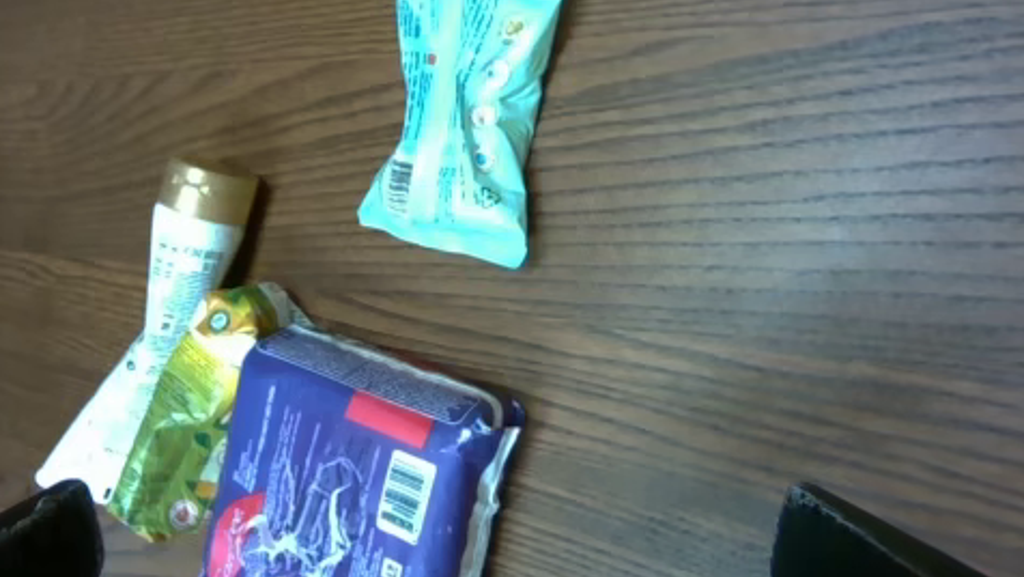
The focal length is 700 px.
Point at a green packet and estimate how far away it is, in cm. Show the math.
Location: (168, 481)
Edge pixels: (141, 535), (261, 284)
Span in pixels = √((261 − 141)² + (535 − 284)²) = 278 px
Real span ≈ 13.5 cm
Depth = focal length × real span ÷ span in pixels = 700 × 13.5 ÷ 278 = 34.0 cm
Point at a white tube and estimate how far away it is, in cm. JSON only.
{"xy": [203, 209], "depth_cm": 35.4}
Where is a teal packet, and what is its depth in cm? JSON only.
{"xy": [474, 1], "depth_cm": 29.0}
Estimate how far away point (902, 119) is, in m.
0.242
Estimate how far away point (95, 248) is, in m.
0.461
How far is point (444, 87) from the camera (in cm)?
29.6
